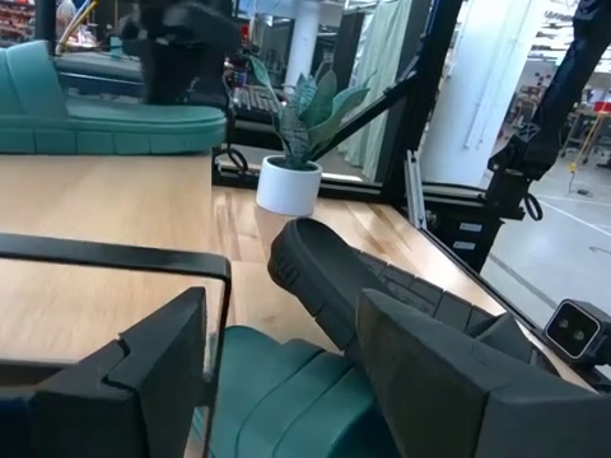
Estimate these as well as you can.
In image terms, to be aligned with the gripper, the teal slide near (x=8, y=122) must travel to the right.
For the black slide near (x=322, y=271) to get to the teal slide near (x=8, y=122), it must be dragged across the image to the left.
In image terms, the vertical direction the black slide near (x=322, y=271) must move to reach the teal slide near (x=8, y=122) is up.
